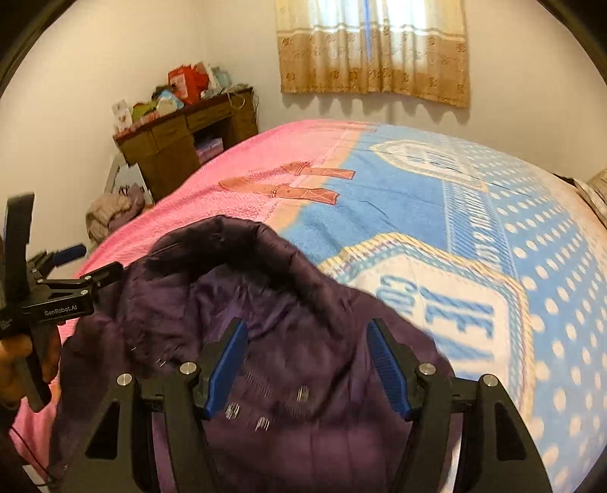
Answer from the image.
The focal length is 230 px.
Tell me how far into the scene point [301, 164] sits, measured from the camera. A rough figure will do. Depth: 2 feet.
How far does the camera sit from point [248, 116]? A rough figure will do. That's 6 feet.
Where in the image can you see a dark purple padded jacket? [296, 353]
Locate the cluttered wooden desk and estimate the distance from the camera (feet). [178, 144], 4 feet
